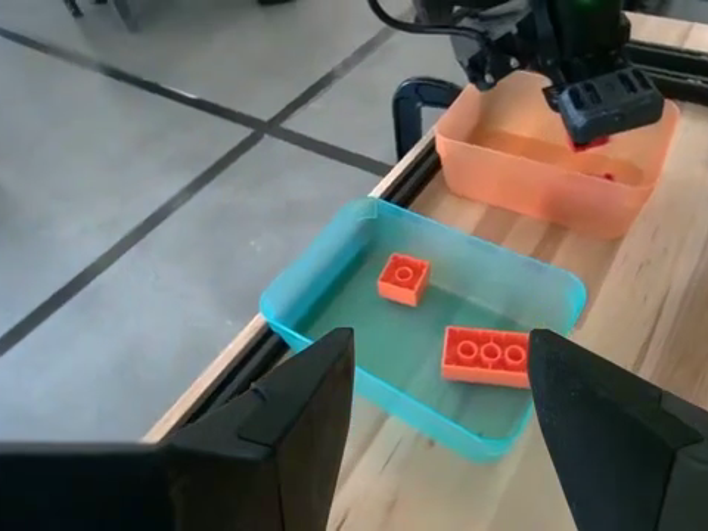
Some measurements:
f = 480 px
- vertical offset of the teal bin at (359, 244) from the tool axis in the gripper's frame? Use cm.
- Move 5.9 centimetres down.
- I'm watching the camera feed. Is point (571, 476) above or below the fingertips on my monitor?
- In the photo, point (571, 476) is below the fingertips.
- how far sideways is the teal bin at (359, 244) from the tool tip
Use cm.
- Estimate: 4.9 centimetres to the left.
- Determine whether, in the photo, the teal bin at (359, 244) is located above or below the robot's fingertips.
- The teal bin at (359, 244) appears above the robot's fingertips in the photo.
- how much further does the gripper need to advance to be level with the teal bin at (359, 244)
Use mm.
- Still 281 millimetres.
